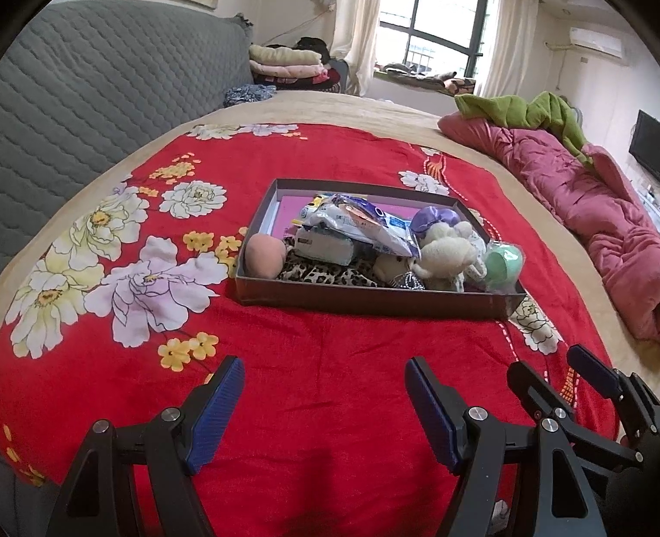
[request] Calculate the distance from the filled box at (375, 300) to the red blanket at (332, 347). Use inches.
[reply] Roughly 2 in in a straight line.
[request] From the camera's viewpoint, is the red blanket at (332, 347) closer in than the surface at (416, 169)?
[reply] yes
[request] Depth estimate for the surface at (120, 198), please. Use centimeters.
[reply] It's 32 cm away.
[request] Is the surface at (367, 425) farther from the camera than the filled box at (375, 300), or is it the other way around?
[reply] I'd go with the filled box at (375, 300).
